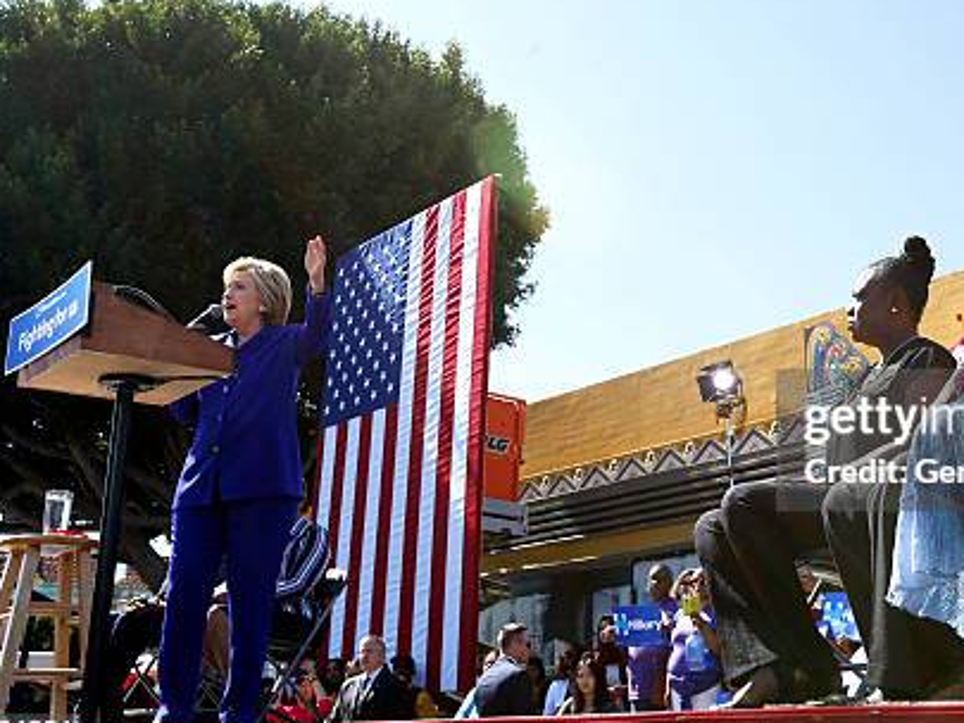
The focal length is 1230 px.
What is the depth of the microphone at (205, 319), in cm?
358.4
